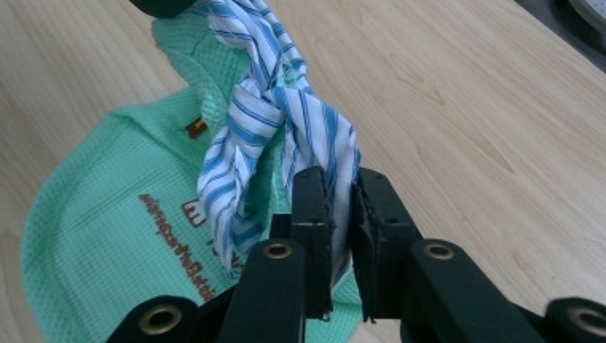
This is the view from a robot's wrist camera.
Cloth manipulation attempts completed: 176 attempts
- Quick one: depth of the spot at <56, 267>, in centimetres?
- ~16.6 cm
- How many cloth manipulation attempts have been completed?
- A total of 176 attempts have been completed.
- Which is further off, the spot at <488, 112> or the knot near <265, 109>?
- The spot at <488, 112>
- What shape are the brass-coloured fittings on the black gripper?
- Round, ring-shaped
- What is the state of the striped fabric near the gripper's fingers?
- Twisted and knotted
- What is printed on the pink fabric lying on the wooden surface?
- The fabric is green; it bears brown lettering.
